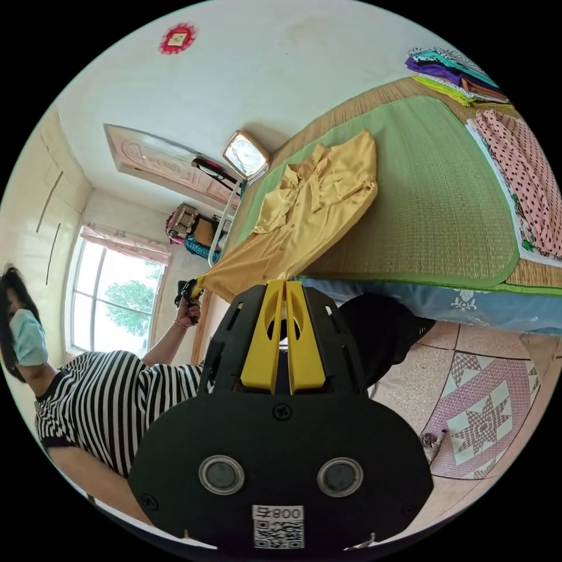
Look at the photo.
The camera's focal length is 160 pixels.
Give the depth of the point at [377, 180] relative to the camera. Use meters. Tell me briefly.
The point at [377, 180] sits 0.309m from the camera.
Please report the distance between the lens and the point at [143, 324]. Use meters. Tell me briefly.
The depth of the point at [143, 324] is 2.330m.
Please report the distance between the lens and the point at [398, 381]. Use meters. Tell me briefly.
The point at [398, 381] lies at roughly 0.547m from the camera.
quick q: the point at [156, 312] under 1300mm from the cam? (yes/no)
No
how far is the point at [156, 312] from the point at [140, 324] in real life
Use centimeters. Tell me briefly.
Between the point at [140, 324] and the point at [156, 312], the distance is 42.4cm.
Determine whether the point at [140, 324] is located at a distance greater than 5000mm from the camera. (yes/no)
No
